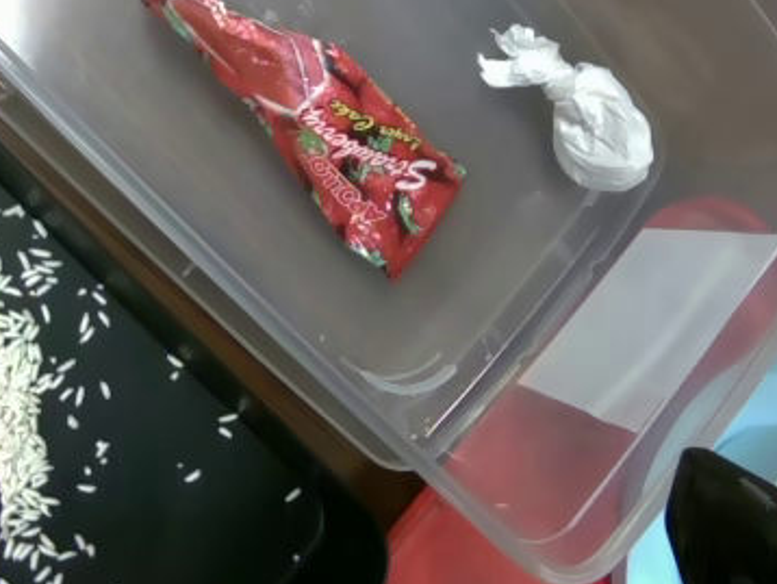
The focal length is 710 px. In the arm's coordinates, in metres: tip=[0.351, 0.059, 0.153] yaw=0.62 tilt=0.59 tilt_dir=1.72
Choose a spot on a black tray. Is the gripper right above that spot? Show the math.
Black tray: at (181, 430)
Spot straight below the gripper: (195, 359)
Gap right in the image ≈ -0.004 m
Gap up in the image ≈ -0.024 m
Image right, in the arm's axes = (cos(yaw), sin(yaw)) = (cos(0.62), sin(0.62)) = (0.814, 0.581)
Image up, in the arm's axes = (-sin(yaw), cos(yaw)) = (-0.581, 0.814)
Move = gap right · image right + gap up · image up = -0.004 · (0.814, 0.581) + (-0.024) · (-0.581, 0.814) = (0.011, -0.022) m
Goal = tip + move = (0.351, 0.059) + (0.011, -0.022) = (0.362, 0.037) m
Distance to move = √(0.011² + (-0.022)²) = 0.025 m
Lined up (within 0.02 m)? 0.025 ≥ 0.02, so no
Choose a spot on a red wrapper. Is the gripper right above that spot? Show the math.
Red wrapper: at (298, 118)
Spot straight below the gripper: (195, 359)
Gap right in the image ≈ 0.033 m
Gap up in the image ≈ 0.086 m
Image right, in the arm's axes = (cos(yaw), sin(yaw)) = (cos(0.62), sin(0.62)) = (0.814, 0.581)
Image up, in the arm's axes = (-sin(yaw), cos(yaw)) = (-0.581, 0.814)
Move = gap right · image right + gap up · image up = 0.033 · (0.814, 0.581) + 0.086 · (-0.581, 0.814) = (-0.023, 0.089) m
Goal = tip + move = (0.351, 0.059) + (-0.023, 0.089) = (0.328, 0.148) m
Distance to move = √((-0.023)² + 0.089²) = 0.092 m
Lined up (within 0.02 m)? 0.092 ≥ 0.02, so no
